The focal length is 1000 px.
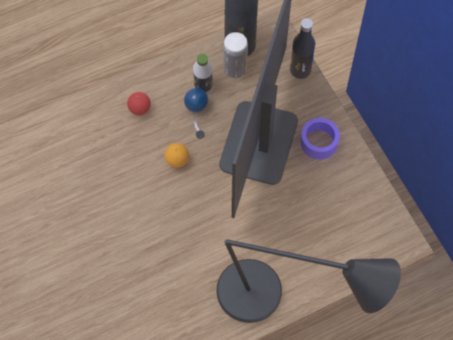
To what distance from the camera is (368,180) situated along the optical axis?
2.632 metres

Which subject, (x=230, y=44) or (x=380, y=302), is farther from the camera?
(x=230, y=44)

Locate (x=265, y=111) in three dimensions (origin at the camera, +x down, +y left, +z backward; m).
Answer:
(-0.143, -0.096, -2.449)

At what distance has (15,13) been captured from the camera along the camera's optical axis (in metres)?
3.758

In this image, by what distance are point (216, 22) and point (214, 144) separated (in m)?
1.175

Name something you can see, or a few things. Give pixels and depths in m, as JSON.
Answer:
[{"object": "bottle", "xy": [203, 74], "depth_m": 2.637}]

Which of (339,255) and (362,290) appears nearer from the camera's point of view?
(362,290)

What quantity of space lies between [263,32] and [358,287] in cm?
96.1

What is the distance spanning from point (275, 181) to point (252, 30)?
1.357ft

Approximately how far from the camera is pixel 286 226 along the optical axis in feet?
8.455

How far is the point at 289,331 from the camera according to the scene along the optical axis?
3249 millimetres

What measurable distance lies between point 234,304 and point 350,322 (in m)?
0.896

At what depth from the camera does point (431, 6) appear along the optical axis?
270.6 centimetres

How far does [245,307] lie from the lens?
246.8 centimetres

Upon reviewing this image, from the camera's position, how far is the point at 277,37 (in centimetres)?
240.6

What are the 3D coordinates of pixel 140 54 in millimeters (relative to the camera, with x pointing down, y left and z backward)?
(-426, 317, -3686)

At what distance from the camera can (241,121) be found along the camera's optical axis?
2693 mm

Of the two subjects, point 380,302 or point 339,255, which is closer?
point 380,302
